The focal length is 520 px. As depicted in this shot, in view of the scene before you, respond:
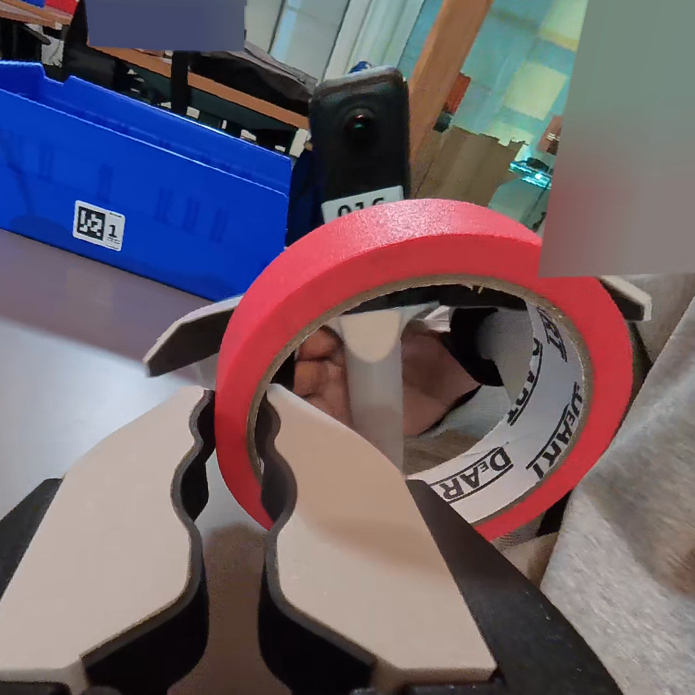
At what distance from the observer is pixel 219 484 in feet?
0.823

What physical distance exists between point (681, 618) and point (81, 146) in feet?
1.483

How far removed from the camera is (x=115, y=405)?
269mm

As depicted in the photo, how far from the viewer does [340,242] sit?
0.108 meters

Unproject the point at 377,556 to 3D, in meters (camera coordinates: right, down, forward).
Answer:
(0.004, 0.032, 0.077)

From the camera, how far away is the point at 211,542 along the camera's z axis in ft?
0.705

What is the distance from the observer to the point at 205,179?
1.289ft

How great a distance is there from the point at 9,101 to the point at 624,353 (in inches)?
16.27

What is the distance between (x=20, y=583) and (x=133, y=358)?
27.3 centimetres

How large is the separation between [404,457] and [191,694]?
15.8 cm

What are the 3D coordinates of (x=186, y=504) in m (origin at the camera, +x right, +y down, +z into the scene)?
(-0.029, 0.029, 0.089)

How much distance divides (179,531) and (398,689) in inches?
1.51

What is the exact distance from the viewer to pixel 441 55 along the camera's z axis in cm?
271.9

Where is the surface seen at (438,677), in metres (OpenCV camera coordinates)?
(0.011, 0.040, 0.061)

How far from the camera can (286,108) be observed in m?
1.669

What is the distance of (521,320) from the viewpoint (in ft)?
0.676

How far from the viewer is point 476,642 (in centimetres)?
6.6
